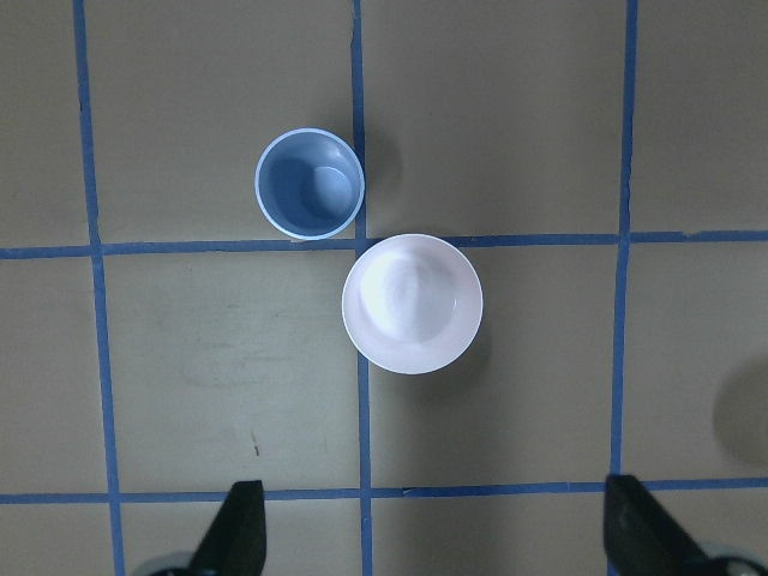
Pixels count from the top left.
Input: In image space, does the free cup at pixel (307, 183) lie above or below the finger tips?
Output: above
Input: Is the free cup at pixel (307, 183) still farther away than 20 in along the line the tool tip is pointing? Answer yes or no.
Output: no
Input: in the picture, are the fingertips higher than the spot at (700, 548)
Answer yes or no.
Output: yes
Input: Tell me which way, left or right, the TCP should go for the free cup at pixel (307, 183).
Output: left
